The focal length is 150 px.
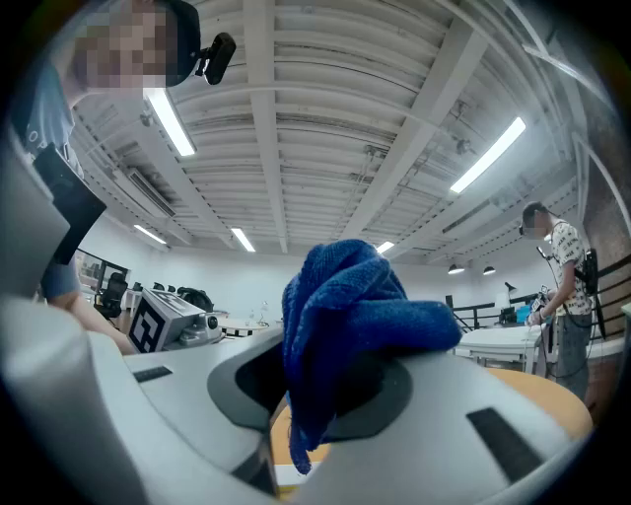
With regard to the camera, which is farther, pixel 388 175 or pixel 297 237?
pixel 297 237

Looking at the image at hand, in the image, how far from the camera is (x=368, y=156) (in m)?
1.654

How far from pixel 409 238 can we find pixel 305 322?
405.5cm

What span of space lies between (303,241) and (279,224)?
3.948 ft

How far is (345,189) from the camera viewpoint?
2.241 metres

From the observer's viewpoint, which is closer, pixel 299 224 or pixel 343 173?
pixel 343 173

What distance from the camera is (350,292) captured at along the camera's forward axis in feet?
0.242

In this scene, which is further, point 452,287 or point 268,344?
point 452,287

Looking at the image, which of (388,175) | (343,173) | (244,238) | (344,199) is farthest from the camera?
(244,238)

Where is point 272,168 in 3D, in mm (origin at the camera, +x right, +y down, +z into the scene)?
(-518, -1007, 1650)

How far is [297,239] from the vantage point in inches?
152.43

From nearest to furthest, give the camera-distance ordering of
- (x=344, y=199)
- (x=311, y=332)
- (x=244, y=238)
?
1. (x=311, y=332)
2. (x=344, y=199)
3. (x=244, y=238)

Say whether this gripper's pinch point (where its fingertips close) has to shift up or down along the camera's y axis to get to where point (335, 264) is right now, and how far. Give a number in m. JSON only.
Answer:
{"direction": "up", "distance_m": 0.044}

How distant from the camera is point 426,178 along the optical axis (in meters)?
1.810

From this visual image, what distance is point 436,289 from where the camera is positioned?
12.088 feet

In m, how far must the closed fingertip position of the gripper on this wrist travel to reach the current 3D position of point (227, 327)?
2.031

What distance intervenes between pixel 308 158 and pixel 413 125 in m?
1.273

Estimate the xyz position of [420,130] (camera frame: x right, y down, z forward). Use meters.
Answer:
(0.992, -1.129, 0.997)

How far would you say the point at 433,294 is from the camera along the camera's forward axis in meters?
3.648

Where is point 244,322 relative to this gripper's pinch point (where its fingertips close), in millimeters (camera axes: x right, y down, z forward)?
(-1067, 1030, 1898)

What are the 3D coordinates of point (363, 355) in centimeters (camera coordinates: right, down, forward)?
(2.5, 5.4, 6.5)

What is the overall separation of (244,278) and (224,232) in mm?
1290

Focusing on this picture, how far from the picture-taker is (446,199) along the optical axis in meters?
2.099

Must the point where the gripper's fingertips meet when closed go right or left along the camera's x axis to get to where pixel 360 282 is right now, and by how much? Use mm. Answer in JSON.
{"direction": "right", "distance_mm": 32}

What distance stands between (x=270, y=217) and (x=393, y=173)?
95.63 inches

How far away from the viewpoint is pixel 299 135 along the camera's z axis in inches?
57.44

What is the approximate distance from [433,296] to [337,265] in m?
5.143
